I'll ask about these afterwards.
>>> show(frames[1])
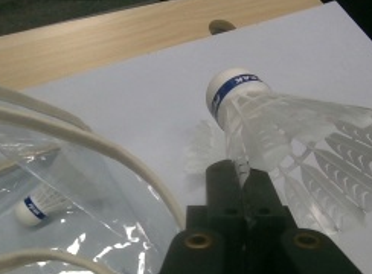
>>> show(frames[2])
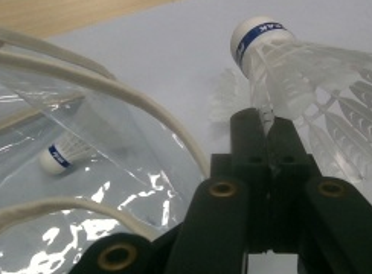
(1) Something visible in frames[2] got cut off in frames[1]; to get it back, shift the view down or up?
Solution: down
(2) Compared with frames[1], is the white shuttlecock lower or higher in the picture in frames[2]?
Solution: higher
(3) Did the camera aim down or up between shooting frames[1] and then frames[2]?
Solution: down
